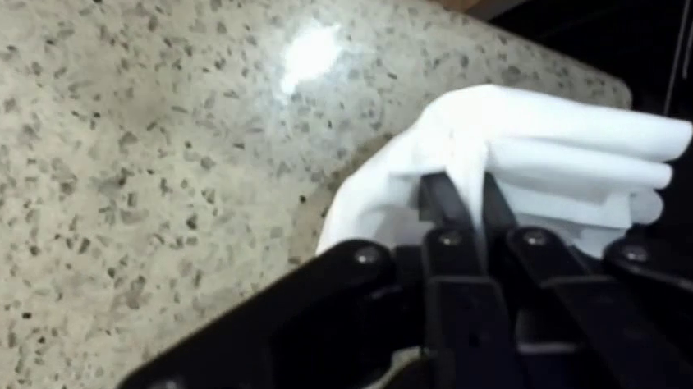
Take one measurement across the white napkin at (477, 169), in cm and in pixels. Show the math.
Real size ≈ 9.1 cm
Opposite edges: (360, 168), (671, 173)
Size in the image = √((671 - 360)² + (173 - 168)²) = 311 px
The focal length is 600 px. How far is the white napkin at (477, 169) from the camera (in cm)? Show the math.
Distance from the camera = focal length · real size / size in the image = 600 · 9.1 / 311 = 17.6 cm
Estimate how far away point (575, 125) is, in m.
0.167
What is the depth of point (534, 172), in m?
0.168
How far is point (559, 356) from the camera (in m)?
0.098
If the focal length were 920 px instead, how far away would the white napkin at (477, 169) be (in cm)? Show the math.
Distance from the camera = focal length · real size / size in the image = 920 · 9.1 / 311 = 26.9 cm
